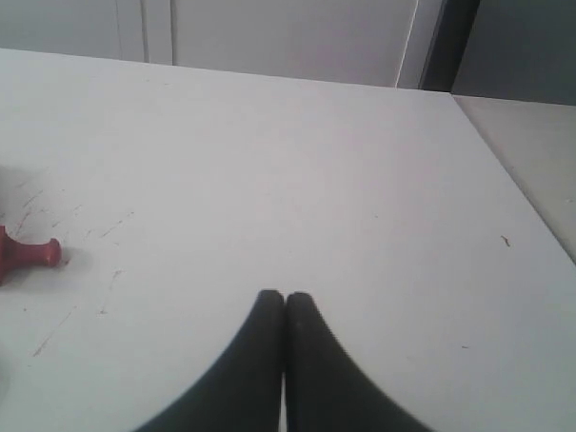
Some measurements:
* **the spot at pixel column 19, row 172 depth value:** 42.8 centimetres
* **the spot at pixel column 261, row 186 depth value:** 44.5 centimetres
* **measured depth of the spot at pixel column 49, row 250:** 34.3 centimetres
